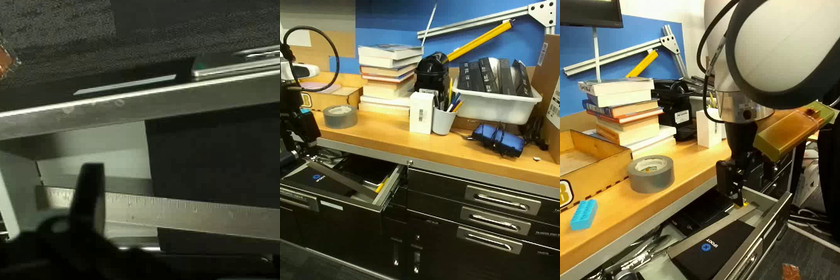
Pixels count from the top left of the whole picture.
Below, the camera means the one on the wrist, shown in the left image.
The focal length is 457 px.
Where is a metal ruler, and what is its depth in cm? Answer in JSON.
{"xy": [221, 217], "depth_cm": 33.5}
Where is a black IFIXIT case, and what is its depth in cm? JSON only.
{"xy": [246, 145], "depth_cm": 31.6}
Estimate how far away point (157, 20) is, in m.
1.018
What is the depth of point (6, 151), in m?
0.362
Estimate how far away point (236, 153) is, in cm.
32.0
